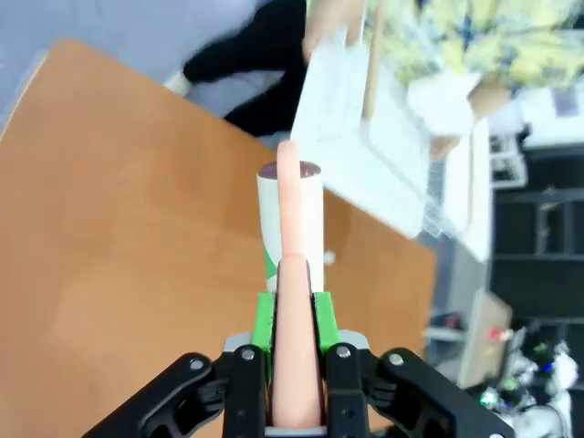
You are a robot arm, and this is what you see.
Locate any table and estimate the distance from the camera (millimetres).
(110, 275), 401 mm
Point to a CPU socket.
not in this picture
